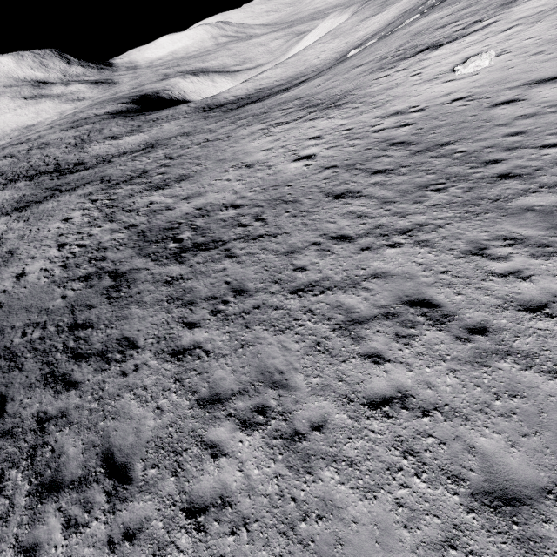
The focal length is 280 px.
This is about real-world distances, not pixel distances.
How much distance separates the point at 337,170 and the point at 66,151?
6197cm

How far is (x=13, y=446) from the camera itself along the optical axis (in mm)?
7645

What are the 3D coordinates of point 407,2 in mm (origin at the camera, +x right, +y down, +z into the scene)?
(25349, -54198, 54625)

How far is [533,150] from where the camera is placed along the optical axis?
9883 millimetres

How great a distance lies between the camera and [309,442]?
5.65 metres

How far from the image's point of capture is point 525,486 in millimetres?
4277

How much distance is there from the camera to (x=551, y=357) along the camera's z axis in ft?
17.8

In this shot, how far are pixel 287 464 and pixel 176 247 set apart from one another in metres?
11.1

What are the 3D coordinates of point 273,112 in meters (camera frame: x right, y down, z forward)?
(-0.51, -17.56, 29.50)

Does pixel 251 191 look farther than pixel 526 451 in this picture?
Yes

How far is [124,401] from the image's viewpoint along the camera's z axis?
25.5 feet

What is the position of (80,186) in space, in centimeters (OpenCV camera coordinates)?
(-2175, -1009, 3059)

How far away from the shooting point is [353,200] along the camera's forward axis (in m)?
11.8

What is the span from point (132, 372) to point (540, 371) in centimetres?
999

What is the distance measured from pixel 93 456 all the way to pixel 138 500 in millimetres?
1945

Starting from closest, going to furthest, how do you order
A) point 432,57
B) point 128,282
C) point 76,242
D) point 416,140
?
point 128,282, point 416,140, point 76,242, point 432,57

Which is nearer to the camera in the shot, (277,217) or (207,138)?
(277,217)

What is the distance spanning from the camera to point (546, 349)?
5535mm

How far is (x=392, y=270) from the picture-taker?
8297 millimetres

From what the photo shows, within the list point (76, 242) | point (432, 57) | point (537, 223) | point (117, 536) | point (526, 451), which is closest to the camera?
point (526, 451)

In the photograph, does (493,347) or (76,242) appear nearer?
(493,347)

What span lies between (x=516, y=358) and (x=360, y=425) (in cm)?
341

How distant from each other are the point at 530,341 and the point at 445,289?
202 cm
